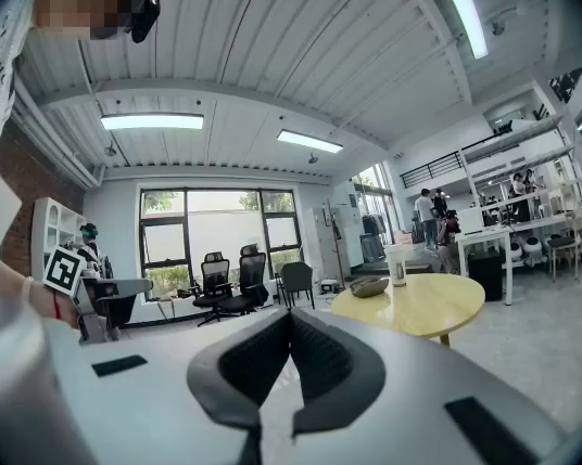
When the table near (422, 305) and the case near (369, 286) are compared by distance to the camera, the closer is the table.
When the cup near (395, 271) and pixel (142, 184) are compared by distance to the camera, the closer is the cup near (395, 271).
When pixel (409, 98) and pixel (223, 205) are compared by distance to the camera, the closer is pixel (409, 98).
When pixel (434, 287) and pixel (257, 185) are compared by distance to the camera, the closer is pixel (434, 287).
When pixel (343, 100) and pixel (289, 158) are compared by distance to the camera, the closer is pixel (343, 100).
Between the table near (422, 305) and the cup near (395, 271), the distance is 0.24 metres.
